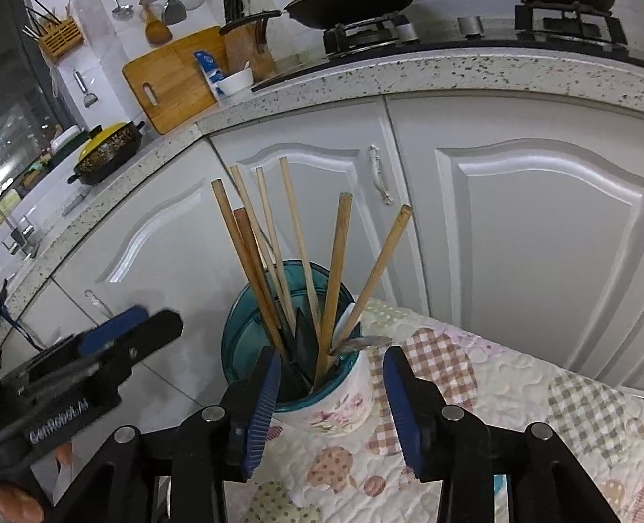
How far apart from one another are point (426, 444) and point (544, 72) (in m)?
0.335

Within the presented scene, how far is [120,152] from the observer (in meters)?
0.726

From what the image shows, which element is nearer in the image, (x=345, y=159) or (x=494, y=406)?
(x=494, y=406)

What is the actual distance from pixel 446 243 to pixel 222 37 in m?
0.987

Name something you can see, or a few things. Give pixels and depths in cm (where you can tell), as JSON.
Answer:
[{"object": "utensils", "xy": [334, 273]}, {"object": "holder", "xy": [239, 347], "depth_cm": 25.7}]

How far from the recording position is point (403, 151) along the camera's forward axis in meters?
0.413

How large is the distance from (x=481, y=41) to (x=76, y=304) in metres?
0.811

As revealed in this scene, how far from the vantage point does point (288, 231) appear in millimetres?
758

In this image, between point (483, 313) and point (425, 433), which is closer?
point (425, 433)

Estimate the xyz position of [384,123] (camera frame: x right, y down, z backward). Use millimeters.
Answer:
(87, -195, -393)

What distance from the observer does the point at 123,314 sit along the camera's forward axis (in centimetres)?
18.0

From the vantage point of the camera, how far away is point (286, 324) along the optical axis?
0.909 ft

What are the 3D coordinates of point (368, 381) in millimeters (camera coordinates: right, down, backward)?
(40, 104, -250)

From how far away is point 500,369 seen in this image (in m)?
0.258

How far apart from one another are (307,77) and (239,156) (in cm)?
28.8

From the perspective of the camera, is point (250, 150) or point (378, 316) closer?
point (378, 316)

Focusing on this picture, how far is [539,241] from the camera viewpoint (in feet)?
1.196

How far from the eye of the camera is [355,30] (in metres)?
0.558
